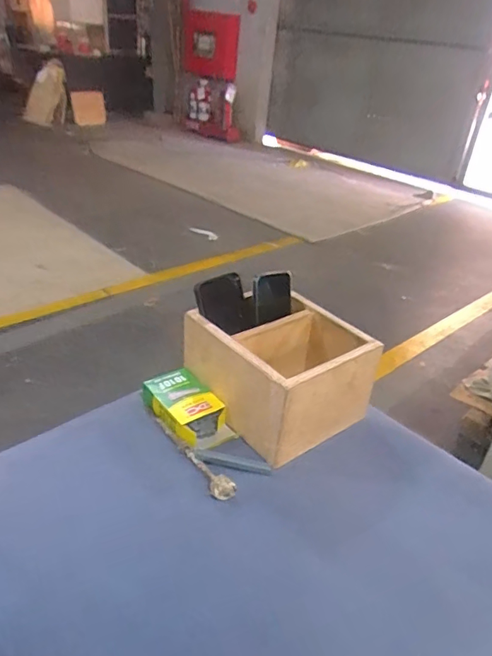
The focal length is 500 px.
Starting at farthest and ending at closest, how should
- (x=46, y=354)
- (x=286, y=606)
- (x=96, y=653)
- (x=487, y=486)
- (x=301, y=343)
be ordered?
(x=46, y=354) → (x=301, y=343) → (x=487, y=486) → (x=286, y=606) → (x=96, y=653)

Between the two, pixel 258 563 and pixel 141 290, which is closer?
pixel 258 563

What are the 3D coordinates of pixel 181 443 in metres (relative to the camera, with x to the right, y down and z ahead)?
(-0.086, 0.153, 0.665)

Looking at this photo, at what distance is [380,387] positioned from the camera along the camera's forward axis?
7.277 feet

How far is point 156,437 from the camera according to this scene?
2.213 ft

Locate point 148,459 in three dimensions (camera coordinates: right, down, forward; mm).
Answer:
(-124, 167, 634)

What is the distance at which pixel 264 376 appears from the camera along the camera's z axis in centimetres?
61.4

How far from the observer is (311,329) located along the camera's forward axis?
0.768m

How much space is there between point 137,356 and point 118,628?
5.789ft

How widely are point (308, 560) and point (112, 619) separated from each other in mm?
206

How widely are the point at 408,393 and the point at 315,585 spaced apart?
1808 mm

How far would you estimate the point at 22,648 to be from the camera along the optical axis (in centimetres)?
42.7

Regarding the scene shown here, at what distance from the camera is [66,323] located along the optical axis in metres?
2.339

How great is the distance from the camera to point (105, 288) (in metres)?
2.618

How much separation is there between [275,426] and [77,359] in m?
1.678

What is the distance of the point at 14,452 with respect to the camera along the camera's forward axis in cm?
62.8

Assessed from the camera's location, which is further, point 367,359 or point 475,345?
point 475,345

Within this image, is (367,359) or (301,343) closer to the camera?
(367,359)

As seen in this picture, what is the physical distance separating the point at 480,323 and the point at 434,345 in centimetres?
40.5

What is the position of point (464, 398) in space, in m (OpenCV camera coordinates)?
(0.838, 0.272, 1.913)

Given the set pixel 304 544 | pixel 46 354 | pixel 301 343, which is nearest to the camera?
pixel 304 544

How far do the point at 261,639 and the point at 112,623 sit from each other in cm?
13.7

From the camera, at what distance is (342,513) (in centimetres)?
59.2
